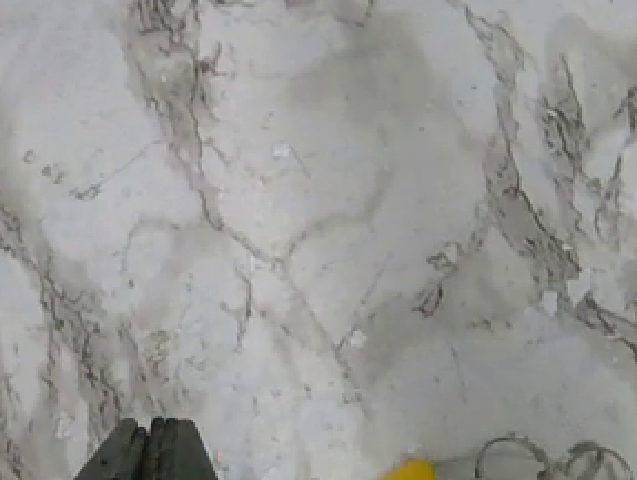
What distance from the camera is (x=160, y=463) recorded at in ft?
0.38

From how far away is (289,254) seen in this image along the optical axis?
340 mm

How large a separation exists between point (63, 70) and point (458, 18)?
16.9cm

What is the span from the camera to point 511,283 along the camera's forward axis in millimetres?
321

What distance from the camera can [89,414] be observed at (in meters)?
0.34

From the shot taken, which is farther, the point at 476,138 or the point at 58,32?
the point at 58,32

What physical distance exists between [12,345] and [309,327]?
0.13 metres

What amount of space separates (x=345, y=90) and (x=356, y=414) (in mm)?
128

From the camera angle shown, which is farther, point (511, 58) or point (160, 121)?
point (160, 121)

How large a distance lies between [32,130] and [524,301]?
22.0cm

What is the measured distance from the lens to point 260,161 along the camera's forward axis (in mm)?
354

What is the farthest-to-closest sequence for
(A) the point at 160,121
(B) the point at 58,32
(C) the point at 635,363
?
(B) the point at 58,32
(A) the point at 160,121
(C) the point at 635,363

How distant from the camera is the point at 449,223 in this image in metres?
0.33

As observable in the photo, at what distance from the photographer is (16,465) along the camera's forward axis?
33.7 cm

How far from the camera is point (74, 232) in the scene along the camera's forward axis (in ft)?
1.19

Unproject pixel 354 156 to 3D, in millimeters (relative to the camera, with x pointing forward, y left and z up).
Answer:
(347, -13, 31)

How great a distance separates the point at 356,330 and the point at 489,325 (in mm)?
47

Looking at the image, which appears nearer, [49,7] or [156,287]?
[156,287]

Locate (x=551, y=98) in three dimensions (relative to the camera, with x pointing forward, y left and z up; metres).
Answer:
(0.338, -0.083, 0.050)

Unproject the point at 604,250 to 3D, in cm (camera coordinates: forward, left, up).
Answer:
(31.8, -9.8, -0.4)

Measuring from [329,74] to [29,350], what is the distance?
6.55 inches

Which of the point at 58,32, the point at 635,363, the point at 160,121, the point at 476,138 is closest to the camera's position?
the point at 635,363

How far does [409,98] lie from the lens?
0.35 meters
